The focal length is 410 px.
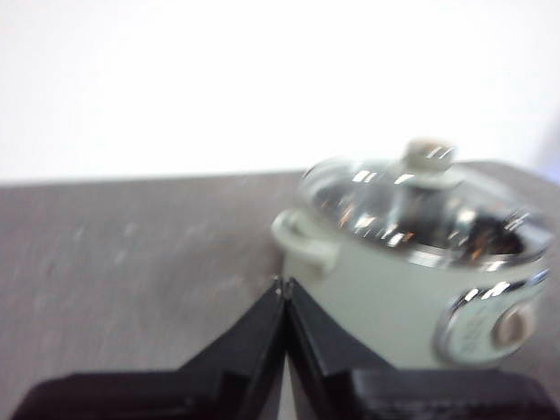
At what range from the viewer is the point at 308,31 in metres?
0.747

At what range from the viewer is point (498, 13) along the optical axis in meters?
0.879

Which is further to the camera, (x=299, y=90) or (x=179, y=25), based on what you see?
(x=299, y=90)

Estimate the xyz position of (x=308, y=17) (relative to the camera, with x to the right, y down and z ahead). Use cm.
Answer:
(5.1, -34.5, 73.7)

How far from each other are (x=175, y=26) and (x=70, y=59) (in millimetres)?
167

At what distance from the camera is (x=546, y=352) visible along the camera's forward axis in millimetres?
439

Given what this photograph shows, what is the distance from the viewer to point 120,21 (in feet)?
2.067

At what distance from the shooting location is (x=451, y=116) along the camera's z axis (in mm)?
966

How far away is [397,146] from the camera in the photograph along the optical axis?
3.120 ft

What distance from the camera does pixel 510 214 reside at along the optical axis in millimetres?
415

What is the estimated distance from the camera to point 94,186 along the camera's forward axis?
694 millimetres

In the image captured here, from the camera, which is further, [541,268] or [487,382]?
[541,268]

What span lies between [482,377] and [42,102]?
0.731 meters

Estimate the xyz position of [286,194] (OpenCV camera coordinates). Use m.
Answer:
(0.013, -0.029, 0.753)

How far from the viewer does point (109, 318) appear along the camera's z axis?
16.25 inches

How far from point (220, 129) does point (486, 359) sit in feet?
1.919

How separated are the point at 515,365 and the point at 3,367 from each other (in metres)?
0.475

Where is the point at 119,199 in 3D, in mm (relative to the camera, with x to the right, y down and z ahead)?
(-256, -17, 660)

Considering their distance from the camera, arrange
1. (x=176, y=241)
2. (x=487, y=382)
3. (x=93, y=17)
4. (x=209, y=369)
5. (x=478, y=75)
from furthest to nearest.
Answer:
1. (x=478, y=75)
2. (x=93, y=17)
3. (x=176, y=241)
4. (x=209, y=369)
5. (x=487, y=382)

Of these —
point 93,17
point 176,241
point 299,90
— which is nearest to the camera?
point 176,241

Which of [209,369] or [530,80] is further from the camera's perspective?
[530,80]

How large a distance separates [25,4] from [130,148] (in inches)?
9.88
